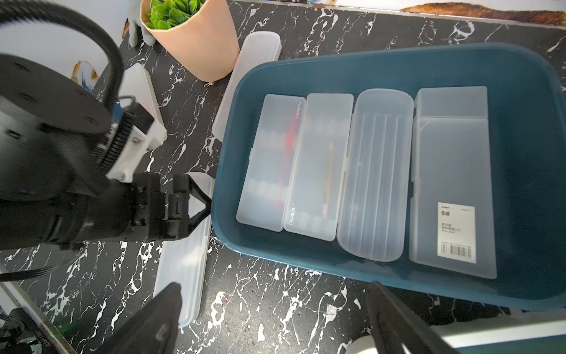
The distance between the camera and the spot at [349, 335] comes out to 242 mm.
Relative to the camera, the spot at [433, 104] sits at a depth of 249 mm.
The depth of the spot at [128, 205] is 189 mm.
In this photo, of the spot at [381, 301] and the spot at [393, 93], the one closer to the camera is the spot at [381, 301].
The scene depth at the spot at [507, 344] is 166 mm.
From where the picture was taken, the spot at [360, 199] is about 249 mm away.
